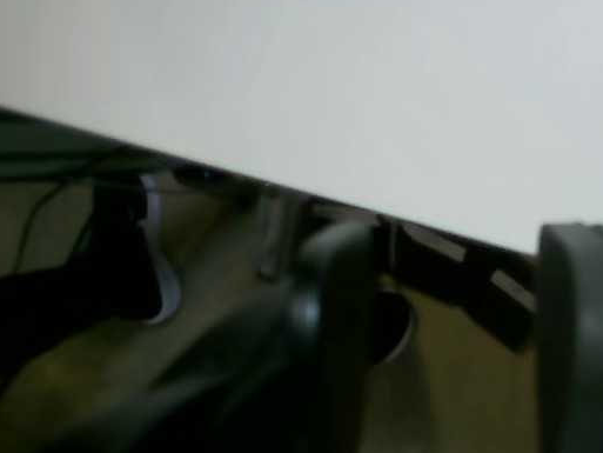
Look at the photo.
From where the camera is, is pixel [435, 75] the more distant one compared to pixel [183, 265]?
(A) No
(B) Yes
A
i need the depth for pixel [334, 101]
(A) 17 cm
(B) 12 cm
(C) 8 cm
A
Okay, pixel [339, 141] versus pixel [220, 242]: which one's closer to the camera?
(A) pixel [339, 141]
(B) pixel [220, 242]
A
